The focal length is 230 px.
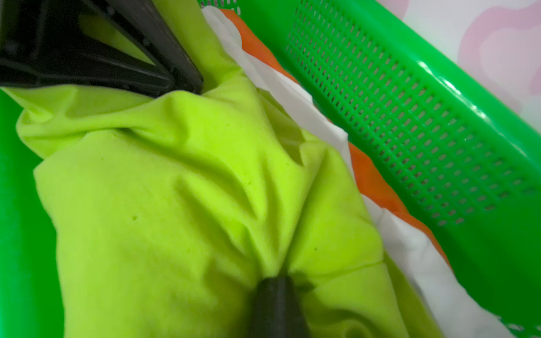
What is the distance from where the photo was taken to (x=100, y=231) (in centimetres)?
7.7

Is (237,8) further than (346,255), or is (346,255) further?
(237,8)

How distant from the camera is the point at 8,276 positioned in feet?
0.28

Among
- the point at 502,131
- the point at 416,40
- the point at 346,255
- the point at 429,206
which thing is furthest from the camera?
the point at 429,206

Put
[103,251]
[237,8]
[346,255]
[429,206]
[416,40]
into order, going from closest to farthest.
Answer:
[103,251] < [346,255] < [416,40] < [429,206] < [237,8]

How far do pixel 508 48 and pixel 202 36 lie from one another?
185 mm

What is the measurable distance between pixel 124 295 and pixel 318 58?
249 millimetres

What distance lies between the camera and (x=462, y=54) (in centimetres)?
15.8

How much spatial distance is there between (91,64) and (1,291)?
88mm

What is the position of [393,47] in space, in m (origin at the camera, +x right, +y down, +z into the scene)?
(0.098, -0.091, 0.182)

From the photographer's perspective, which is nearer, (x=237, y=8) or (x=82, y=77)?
(x=82, y=77)

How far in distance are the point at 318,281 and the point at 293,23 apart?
0.25 metres

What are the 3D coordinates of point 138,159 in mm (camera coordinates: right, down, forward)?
(-50, -4, 89)

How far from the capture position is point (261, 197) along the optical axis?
3.63 inches

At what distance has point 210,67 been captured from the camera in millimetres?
127

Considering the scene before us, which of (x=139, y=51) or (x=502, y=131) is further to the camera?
(x=502, y=131)

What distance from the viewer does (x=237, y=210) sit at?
8.8 cm

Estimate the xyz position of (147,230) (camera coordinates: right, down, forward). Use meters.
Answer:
(-0.041, 0.019, 0.078)

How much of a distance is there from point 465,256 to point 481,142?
0.326ft

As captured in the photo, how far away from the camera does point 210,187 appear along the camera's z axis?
89mm

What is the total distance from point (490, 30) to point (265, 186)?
173 millimetres

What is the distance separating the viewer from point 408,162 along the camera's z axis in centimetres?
21.0

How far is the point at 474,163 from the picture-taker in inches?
6.49
